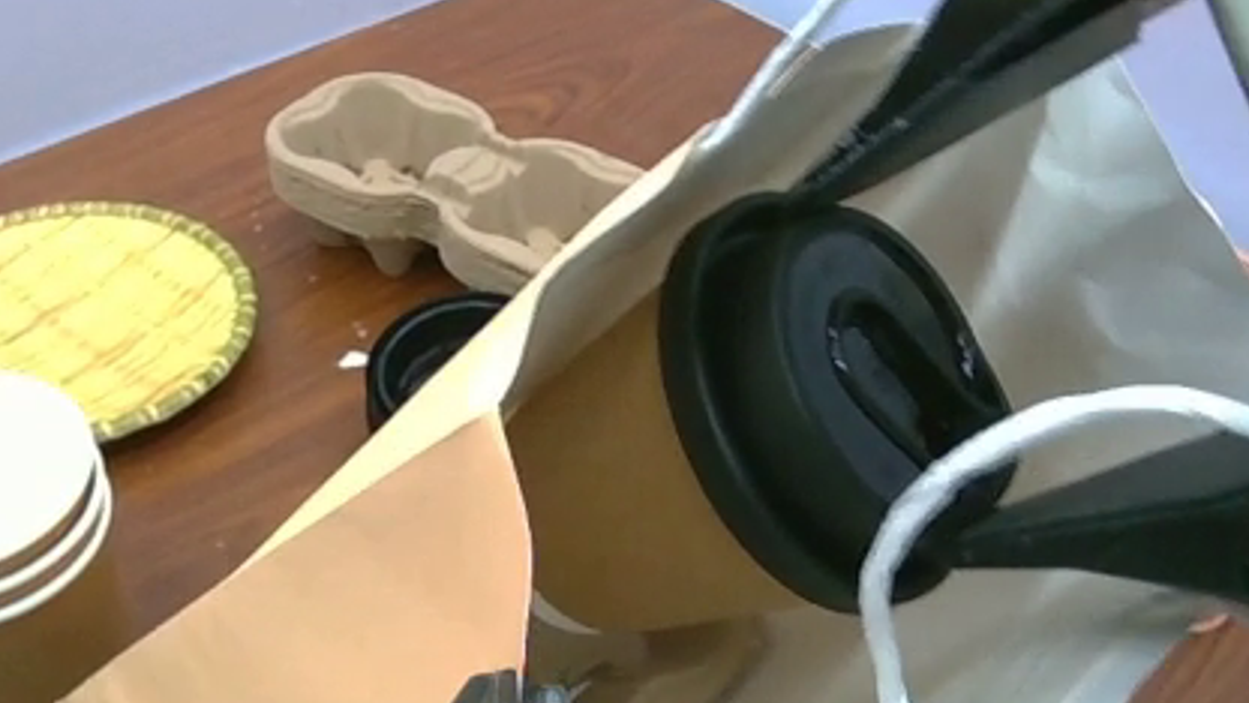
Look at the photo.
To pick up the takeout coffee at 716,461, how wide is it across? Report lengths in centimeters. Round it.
7 centimeters

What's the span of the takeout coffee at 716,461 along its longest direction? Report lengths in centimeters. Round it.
My estimate is 11 centimeters.

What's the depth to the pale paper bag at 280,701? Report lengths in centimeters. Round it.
Its depth is about 20 centimeters.

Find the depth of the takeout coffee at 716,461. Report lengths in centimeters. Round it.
22 centimeters from the camera.

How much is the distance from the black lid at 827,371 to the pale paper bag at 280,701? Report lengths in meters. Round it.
roughly 0.11 meters

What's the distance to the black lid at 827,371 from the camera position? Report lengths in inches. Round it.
Approximately 9 inches.

